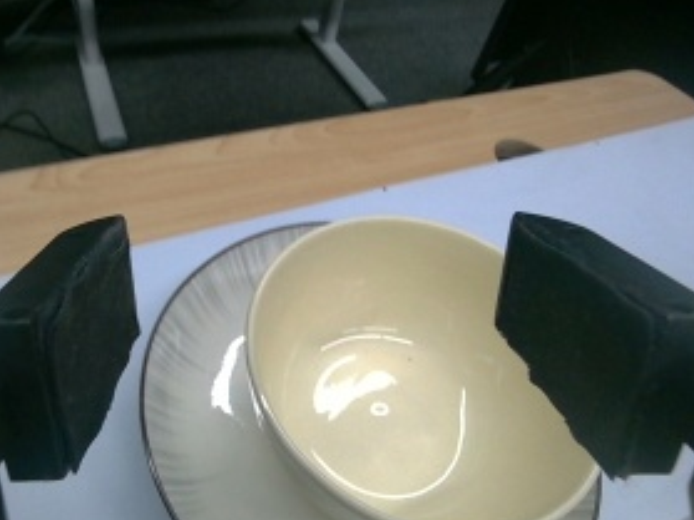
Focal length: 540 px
I'd like the distance from the camera to the surface at 115,242.
A. 0.668 m B. 0.088 m C. 0.341 m D. 0.174 m
-> B
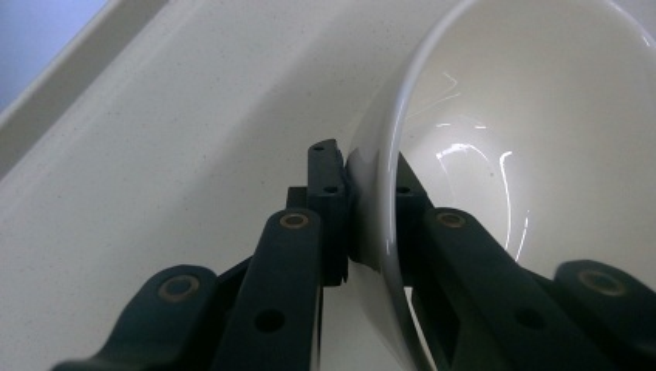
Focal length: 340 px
I'd like the distance from the camera to the surface at 550,286.
A. 0.061 m B. 0.135 m
-> A
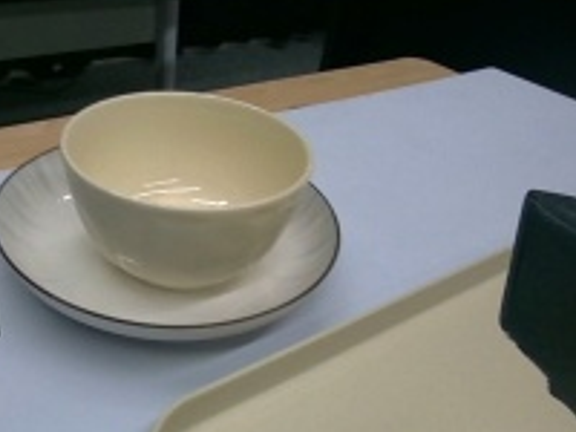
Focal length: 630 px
I'd like the distance from the camera to the surface at 479,4.
A. 1.234 m B. 2.235 m
-> A
